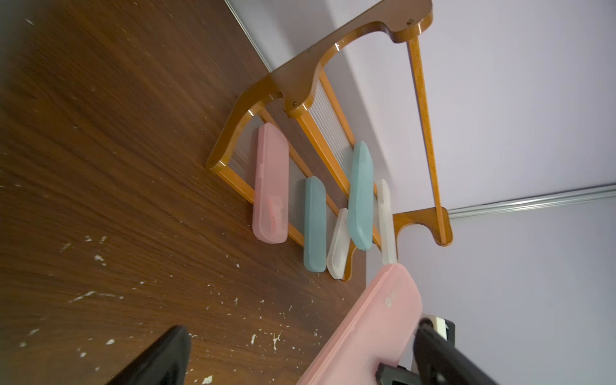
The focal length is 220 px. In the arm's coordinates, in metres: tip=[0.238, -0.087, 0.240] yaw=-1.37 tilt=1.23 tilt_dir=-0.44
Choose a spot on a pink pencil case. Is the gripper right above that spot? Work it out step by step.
Pink pencil case: at (270, 209)
Spot straight below the gripper: (101, 317)
Gap right in the picture ≈ 0.173 m
Gap up in the picture ≈ 0.150 m
Picture right, in the arm's axes = (cos(yaw), sin(yaw)) = (cos(-1.37), sin(-1.37)) = (0.199, -0.980)
Picture up, in the arm's axes = (-sin(yaw), cos(yaw)) = (0.980, 0.199)
Move = gap right × picture right + gap up × picture up = 0.173 × (0.199, -0.980) + 0.150 × (0.980, 0.199) = (0.181, -0.140) m
New position = tip + move = (0.238, -0.087) + (0.181, -0.140) = (0.419, -0.227) m
Distance to move = √(0.181² + (-0.140)²) = 0.229 m
Lined up (within 0.02 m)? 0.229 ≥ 0.02, so no
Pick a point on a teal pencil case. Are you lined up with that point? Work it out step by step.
Teal pencil case: at (315, 222)
Spot straight below the gripper: (101, 317)
Gap right in the picture ≈ 0.331 m
Gap up in the picture ≈ 0.172 m
Picture right, in the arm's axes = (cos(yaw), sin(yaw)) = (cos(-1.37), sin(-1.37)) = (0.199, -0.980)
Picture up, in the arm's axes = (-sin(yaw), cos(yaw)) = (0.980, 0.199)
Move = gap right × picture right + gap up × picture up = 0.331 × (0.199, -0.980) + 0.172 × (0.980, 0.199) = (0.234, -0.290) m
New position = tip + move = (0.238, -0.087) + (0.234, -0.290) = (0.472, -0.377) m
Distance to move = √(0.234² + (-0.290)²) = 0.373 m
Lined up (within 0.02 m)? 0.373 ≥ 0.02, so no
